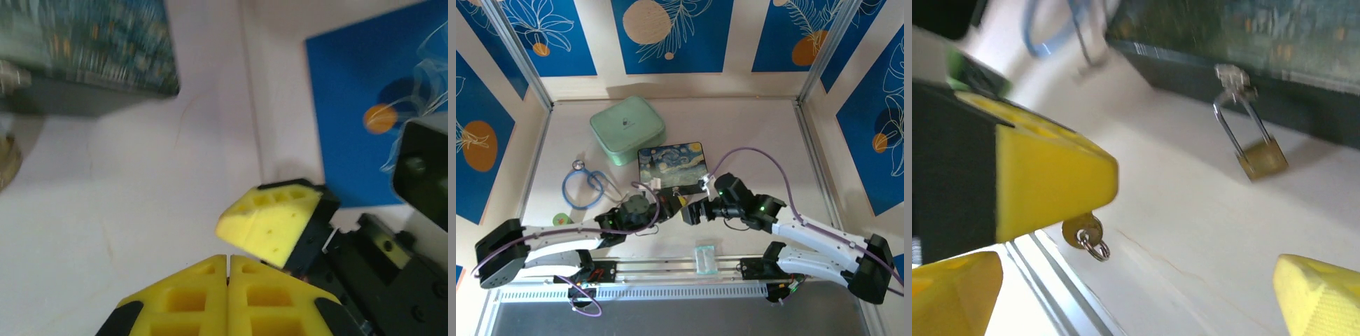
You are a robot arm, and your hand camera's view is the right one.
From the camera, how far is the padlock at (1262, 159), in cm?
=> 20.2 cm
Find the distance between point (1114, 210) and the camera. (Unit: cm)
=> 28.2 cm
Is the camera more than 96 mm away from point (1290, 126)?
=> yes
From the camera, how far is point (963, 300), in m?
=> 0.076 m
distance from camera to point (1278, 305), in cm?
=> 19.2 cm
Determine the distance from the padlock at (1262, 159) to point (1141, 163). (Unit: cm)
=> 11.6 cm
